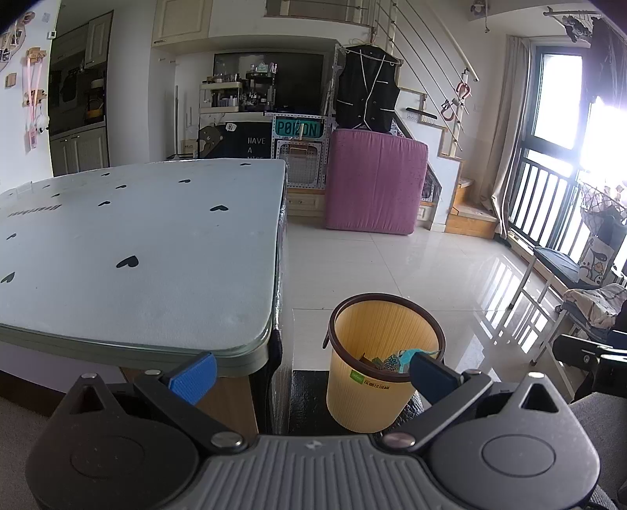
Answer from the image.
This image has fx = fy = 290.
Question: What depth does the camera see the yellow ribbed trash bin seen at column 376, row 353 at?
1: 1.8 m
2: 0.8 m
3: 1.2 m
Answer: 2

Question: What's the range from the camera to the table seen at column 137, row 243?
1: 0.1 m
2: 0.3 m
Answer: 2

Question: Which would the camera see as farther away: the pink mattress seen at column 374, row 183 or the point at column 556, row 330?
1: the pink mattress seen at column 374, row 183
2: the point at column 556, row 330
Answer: 1

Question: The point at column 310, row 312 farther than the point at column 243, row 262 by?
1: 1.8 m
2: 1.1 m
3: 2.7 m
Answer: 2

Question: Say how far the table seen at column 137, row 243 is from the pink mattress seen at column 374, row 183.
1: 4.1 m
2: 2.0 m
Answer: 2

